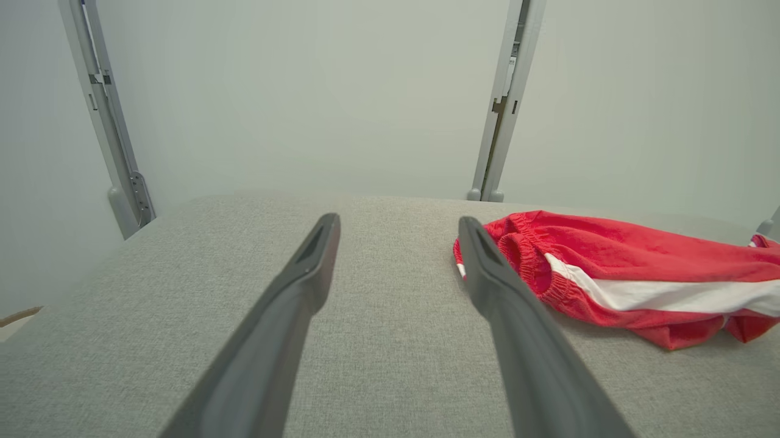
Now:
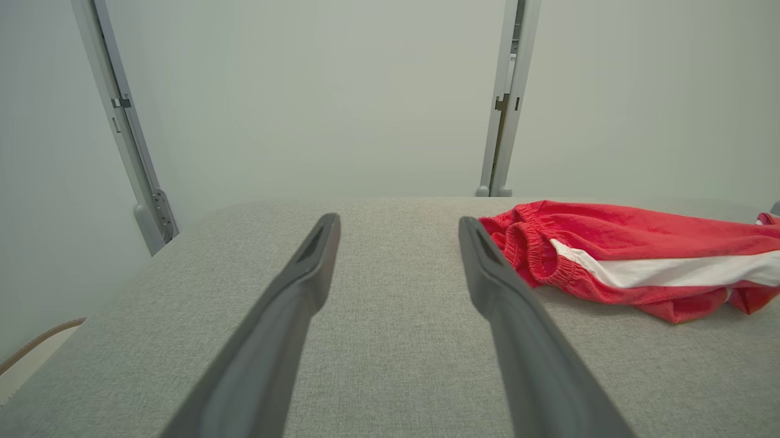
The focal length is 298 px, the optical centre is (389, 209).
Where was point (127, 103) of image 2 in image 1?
[106, 80]
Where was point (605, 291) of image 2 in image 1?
[600, 313]
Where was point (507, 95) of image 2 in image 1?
[505, 97]
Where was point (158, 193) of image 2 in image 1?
[136, 176]
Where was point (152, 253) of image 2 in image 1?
[124, 238]
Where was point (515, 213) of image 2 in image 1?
[509, 222]
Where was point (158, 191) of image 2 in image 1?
[136, 175]
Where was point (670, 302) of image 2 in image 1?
[666, 327]
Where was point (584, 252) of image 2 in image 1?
[579, 269]
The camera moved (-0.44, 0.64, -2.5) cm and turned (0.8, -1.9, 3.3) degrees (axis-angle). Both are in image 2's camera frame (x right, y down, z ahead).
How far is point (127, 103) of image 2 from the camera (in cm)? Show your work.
Same point in image 1: (106, 80)
Lens distortion: too large to triangulate
Depth by eye ≈ 76.0 cm
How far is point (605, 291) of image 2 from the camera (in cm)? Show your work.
Same point in image 1: (600, 313)
Lens distortion: small
Corrected for the turn = (600, 313) rotated by (-0.8, 1.9, -3.3) degrees = (622, 307)
Shift in x = 622 − 605 = 17 px
Pixels from centre = 622 − 389 = 233 px
Depth = (focal length × move right − pixels from centre × move ahead) ÷ shift = (298 × (-0.44) − 233 × (-2.5)) ÷ 17 = (-131.12 − (-582.5)) ÷ 17 = 451.38 ÷ 17 = 26.6 cm
